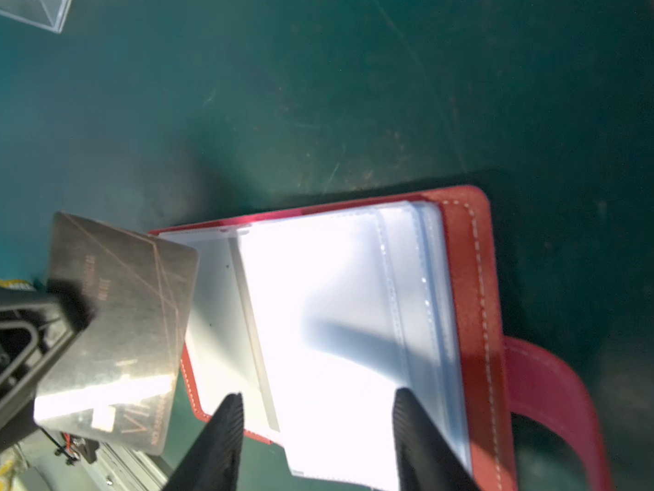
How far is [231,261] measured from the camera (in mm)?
126

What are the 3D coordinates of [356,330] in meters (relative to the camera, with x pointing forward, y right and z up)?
(0.103, 0.009, -0.026)

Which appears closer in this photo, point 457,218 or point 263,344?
point 457,218

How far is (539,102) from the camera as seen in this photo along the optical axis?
2.93 inches

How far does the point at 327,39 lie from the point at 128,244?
0.313 ft

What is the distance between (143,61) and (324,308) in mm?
132

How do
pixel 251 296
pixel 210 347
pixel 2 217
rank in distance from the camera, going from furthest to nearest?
1. pixel 2 217
2. pixel 210 347
3. pixel 251 296

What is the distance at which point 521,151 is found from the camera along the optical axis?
78 millimetres

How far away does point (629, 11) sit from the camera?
6.5 cm

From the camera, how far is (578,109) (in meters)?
0.072

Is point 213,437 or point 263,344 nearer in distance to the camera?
point 213,437

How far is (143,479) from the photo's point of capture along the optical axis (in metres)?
0.263

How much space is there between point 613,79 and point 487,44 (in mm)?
26

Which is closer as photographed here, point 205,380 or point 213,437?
point 213,437

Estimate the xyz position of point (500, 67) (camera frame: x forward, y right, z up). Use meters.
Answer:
(0.076, 0.041, 0.039)

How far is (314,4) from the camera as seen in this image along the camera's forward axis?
0.306 ft

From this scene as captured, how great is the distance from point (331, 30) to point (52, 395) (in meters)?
0.161

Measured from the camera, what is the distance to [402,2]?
82 mm

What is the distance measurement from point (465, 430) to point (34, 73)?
0.986 feet

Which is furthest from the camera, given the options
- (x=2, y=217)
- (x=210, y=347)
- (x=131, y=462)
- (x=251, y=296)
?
(x=2, y=217)

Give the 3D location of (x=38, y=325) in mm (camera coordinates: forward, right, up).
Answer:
(104, -105, -27)

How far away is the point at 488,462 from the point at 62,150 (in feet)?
0.903

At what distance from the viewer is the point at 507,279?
8.6cm
